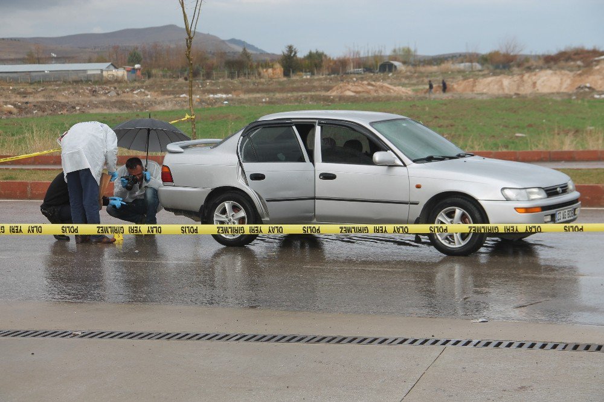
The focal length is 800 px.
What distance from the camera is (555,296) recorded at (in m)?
6.92

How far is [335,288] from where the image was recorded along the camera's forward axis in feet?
24.4

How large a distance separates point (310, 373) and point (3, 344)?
2300 mm

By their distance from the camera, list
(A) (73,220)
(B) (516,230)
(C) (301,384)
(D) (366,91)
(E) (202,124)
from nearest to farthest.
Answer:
(C) (301,384) → (B) (516,230) → (A) (73,220) → (E) (202,124) → (D) (366,91)

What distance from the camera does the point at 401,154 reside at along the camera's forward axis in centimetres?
886

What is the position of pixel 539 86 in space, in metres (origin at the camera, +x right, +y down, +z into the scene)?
(21.55, -10.38, 72.38)

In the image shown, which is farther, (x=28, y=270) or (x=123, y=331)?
(x=28, y=270)

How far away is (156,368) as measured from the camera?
503 centimetres

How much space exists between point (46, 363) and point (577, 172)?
12.6m

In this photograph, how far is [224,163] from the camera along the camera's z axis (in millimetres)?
9586

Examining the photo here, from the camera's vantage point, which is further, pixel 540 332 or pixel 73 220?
pixel 73 220

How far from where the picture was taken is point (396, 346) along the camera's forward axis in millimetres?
5422

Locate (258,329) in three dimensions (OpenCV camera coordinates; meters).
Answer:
(-0.33, 0.97, 6.02)

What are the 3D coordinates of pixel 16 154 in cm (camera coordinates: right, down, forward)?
(-774, -125, 2166)

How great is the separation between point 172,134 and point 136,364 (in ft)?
21.3

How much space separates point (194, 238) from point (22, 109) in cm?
5215

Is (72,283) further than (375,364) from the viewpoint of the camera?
Yes

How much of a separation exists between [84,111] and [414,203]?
51.6 m

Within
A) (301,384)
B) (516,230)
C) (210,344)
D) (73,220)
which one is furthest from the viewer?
(73,220)

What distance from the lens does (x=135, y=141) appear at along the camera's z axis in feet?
37.8

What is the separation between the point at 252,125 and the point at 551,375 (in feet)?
18.8

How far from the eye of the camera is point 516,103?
44438 millimetres

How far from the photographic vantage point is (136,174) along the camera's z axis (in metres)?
10.5
